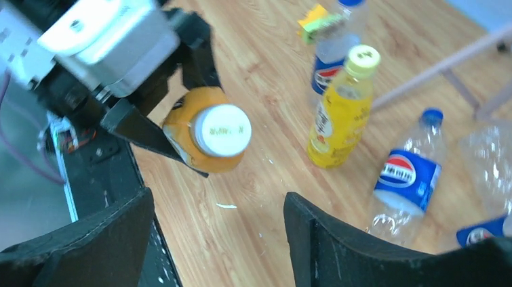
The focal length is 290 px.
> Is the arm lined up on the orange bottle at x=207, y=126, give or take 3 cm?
Yep
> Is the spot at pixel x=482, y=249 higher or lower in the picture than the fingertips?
The spot at pixel x=482, y=249 is lower in the picture.
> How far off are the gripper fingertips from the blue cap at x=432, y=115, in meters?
The Euclidean distance from the gripper fingertips to the blue cap at x=432, y=115 is 0.448 m.
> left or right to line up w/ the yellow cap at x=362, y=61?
The yellow cap at x=362, y=61 lies to the gripper's right.
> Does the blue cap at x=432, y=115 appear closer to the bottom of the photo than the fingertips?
Nope.
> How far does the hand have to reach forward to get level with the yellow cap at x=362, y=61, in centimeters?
The remaining forward travel before the fingers are even with the yellow cap at x=362, y=61 is 18.2 cm.
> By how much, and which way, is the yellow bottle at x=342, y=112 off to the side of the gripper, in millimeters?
I need to move sideways to line up with the yellow bottle at x=342, y=112, and the move is 141 mm right.
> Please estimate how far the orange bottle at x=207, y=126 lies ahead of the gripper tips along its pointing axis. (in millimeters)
In the gripper's forward direction, the gap from the tips to the orange bottle at x=207, y=126 measures 38 mm.
